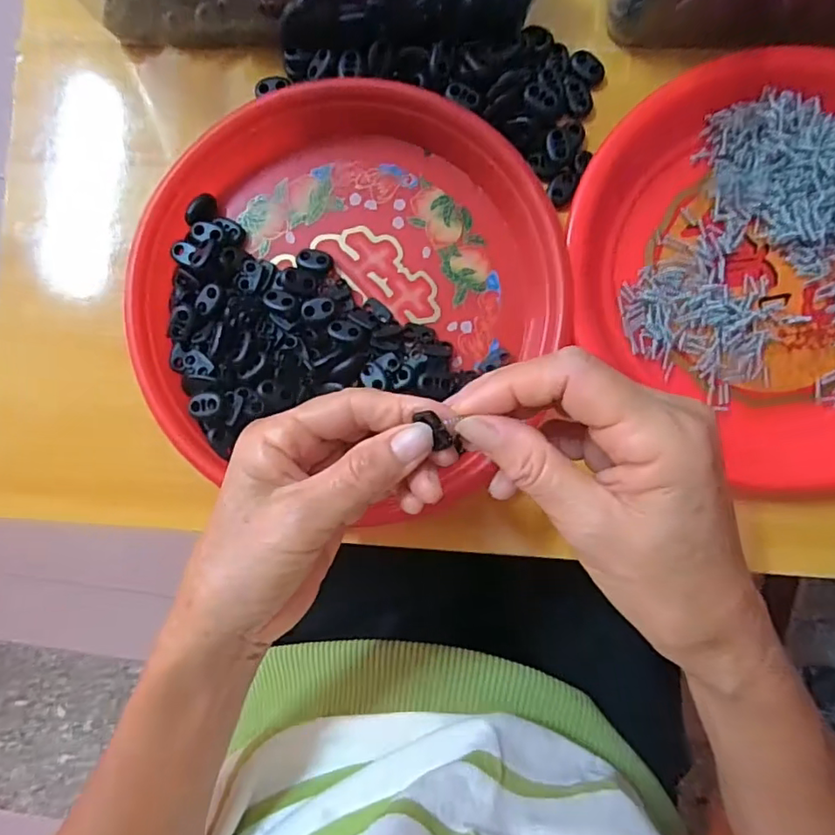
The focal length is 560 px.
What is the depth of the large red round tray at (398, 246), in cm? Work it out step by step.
Edge pixels: (128, 353), (544, 190)
Physical size ≈ 25.6 cm
Size in the image = √((544 − 128)² + (353 − 190)²) = 447 px
Depth = focal length × physical size / size in the image = 560 × 25.6 / 447 = 32.1 cm
